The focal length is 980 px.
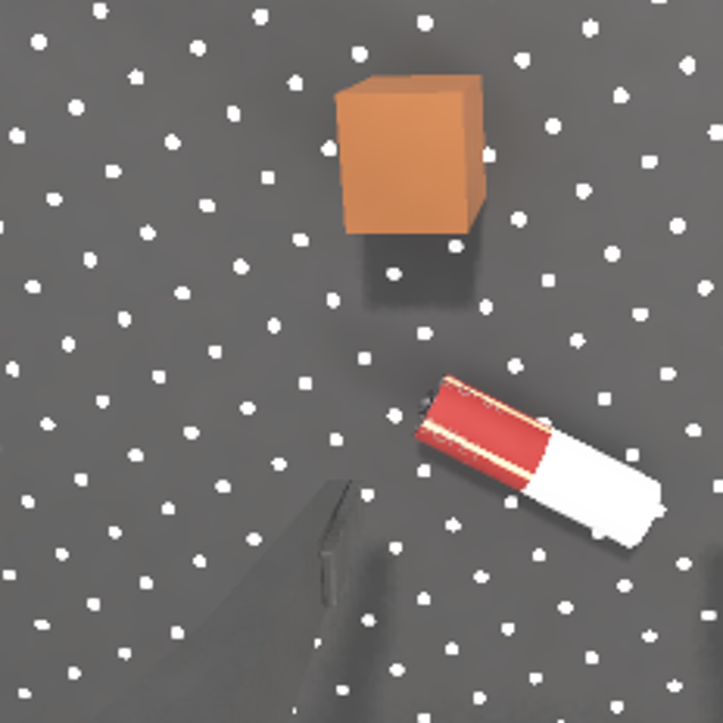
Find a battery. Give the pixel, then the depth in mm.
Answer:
(537, 459), 195 mm

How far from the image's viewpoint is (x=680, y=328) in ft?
0.629

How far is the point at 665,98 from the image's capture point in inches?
6.88

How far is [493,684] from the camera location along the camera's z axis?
0.767ft

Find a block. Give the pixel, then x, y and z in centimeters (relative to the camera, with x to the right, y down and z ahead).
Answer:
[412, 154], at (0.9, -3.5, 16.2)

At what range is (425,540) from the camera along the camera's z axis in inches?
8.79
